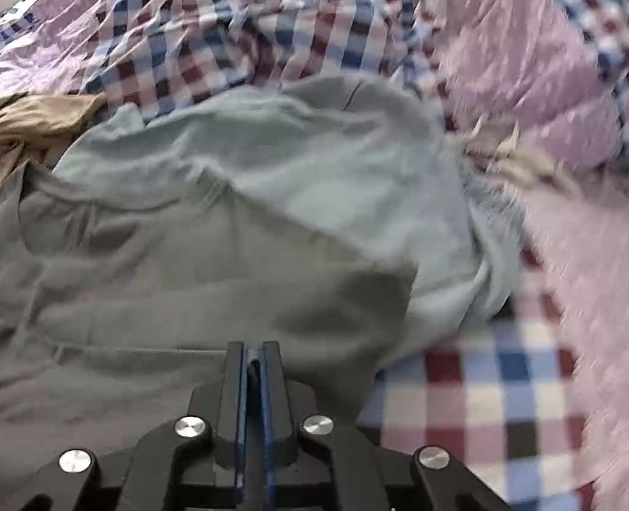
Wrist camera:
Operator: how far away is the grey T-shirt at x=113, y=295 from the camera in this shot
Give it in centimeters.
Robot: 19.1 cm.
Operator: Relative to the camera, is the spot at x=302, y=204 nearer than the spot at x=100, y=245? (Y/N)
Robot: N.
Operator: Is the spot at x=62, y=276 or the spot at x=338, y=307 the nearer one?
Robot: The spot at x=338, y=307.
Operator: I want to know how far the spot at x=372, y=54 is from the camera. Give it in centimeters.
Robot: 43.3 cm.
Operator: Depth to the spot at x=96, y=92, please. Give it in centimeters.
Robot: 40.3 cm.
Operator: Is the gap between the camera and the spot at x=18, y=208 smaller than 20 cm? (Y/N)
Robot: N.
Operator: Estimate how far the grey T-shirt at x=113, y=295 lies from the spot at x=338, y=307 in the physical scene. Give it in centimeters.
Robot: 12.6 cm.
